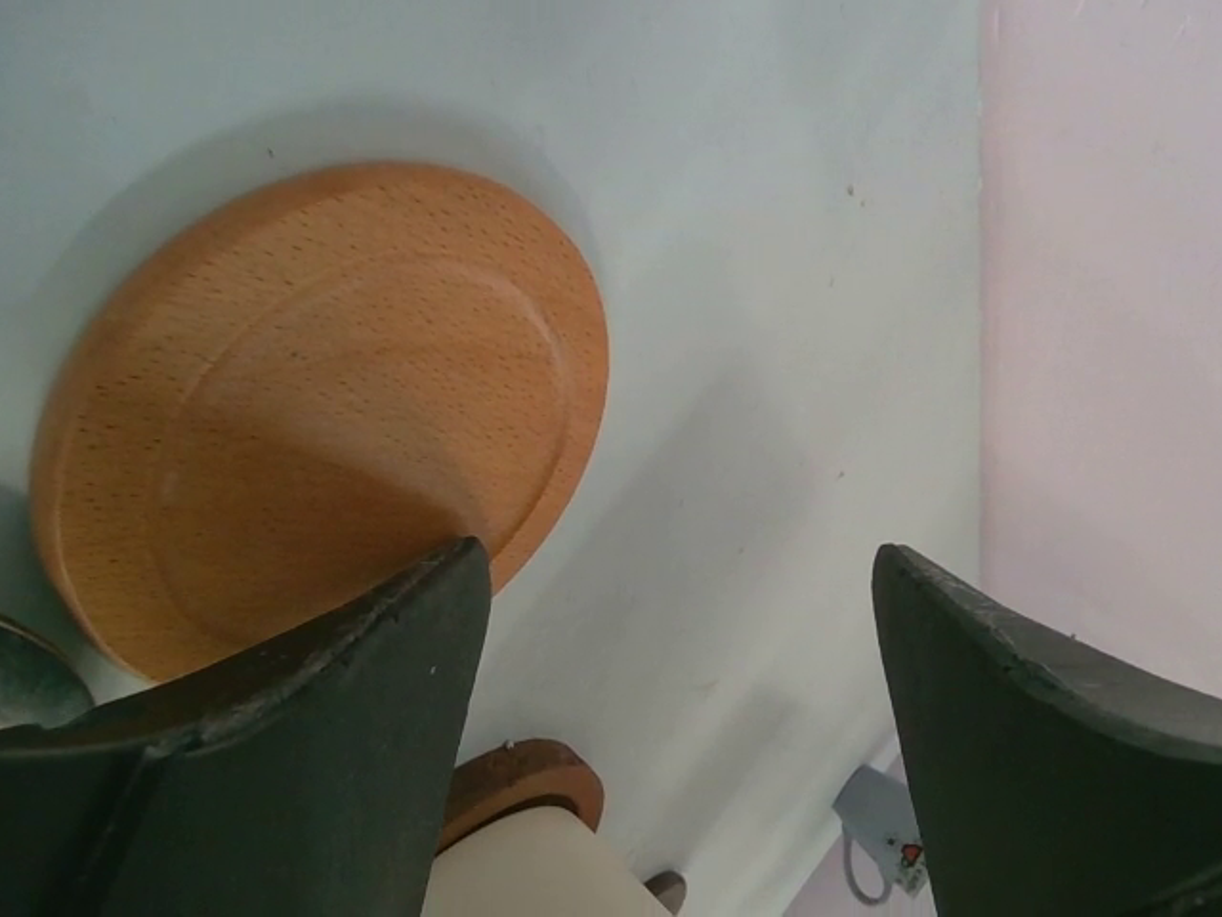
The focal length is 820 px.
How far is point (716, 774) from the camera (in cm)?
36.8
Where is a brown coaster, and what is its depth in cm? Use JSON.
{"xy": [325, 402], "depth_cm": 11.3}
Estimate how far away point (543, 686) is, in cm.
20.8
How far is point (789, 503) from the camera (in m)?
0.266
